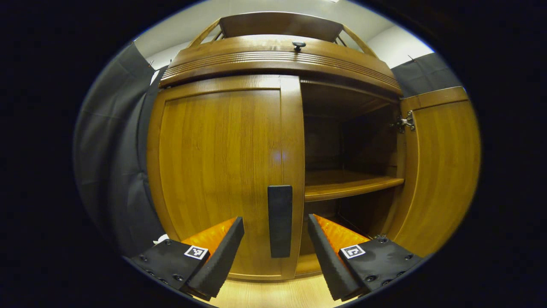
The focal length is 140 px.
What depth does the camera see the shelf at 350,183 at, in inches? 9.7 in
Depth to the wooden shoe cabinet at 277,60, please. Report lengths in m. 0.178 m
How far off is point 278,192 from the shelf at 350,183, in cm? 17.3 cm
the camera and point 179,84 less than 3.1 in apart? no
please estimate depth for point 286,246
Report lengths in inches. 6.5 in
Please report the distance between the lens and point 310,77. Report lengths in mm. 196 mm
